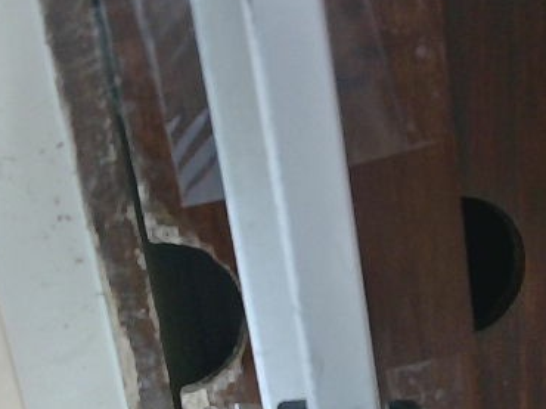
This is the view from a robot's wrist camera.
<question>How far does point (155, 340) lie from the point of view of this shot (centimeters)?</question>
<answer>~17.7 cm</answer>
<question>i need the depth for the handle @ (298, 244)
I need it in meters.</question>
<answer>~0.134 m</answer>
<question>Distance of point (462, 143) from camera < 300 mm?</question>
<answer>yes</answer>
